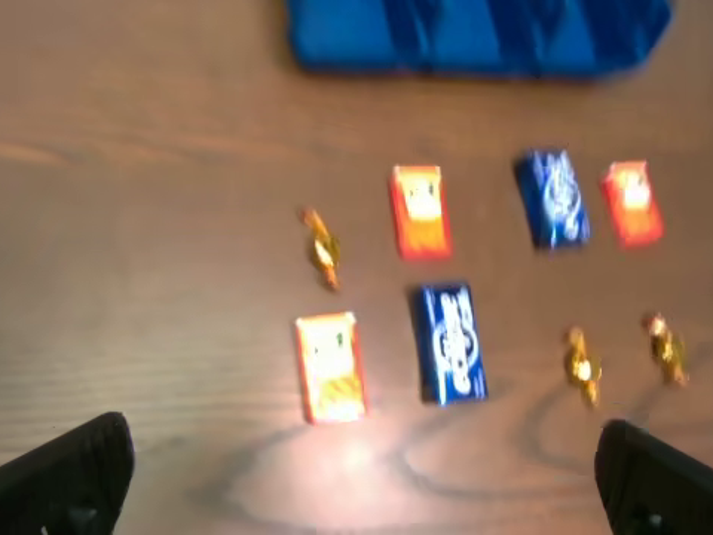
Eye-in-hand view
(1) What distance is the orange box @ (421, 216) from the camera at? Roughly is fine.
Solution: 36 cm or so.
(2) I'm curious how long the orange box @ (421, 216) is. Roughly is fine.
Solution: 7 cm.
